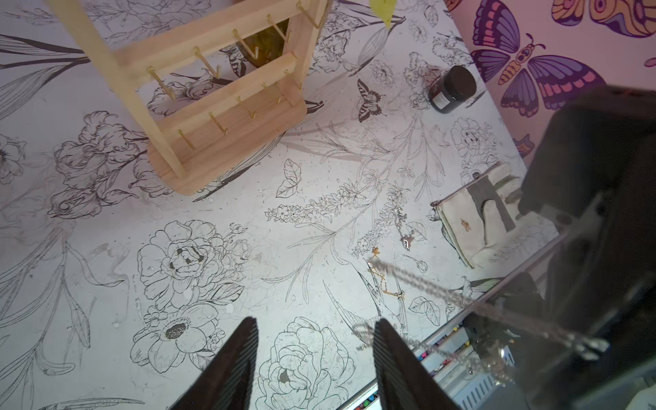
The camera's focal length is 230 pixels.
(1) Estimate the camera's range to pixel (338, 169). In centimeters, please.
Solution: Approx. 41.1 centimeters.
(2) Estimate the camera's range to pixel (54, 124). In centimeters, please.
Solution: Approx. 30.0 centimeters.
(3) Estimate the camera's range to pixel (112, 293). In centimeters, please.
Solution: Approx. 28.2 centimeters.
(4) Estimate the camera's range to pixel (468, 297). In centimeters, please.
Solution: Approx. 43.3 centimeters.
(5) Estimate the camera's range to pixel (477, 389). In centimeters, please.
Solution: Approx. 39.7 centimeters.
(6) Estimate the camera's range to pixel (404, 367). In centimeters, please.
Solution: Approx. 6.8 centimeters.
